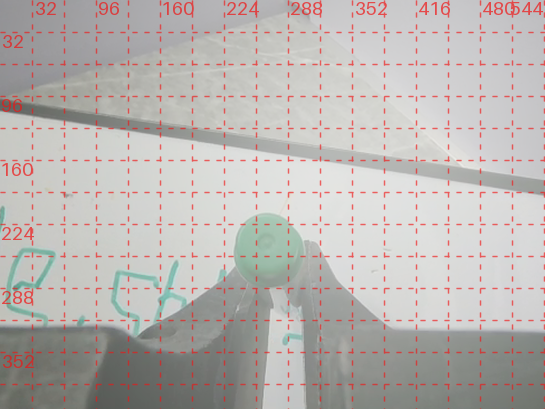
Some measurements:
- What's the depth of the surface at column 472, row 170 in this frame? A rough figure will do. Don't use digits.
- Eighteen centimetres
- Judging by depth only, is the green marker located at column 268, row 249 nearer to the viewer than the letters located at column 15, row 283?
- Yes
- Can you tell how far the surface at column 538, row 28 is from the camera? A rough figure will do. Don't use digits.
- Thirty-four centimetres
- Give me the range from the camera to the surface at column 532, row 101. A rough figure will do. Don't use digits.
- Thirty-eight centimetres
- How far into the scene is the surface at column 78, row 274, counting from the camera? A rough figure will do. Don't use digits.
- Twenty-two centimetres
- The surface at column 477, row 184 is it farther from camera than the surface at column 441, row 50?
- No
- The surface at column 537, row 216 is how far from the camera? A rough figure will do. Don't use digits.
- Seventeen centimetres
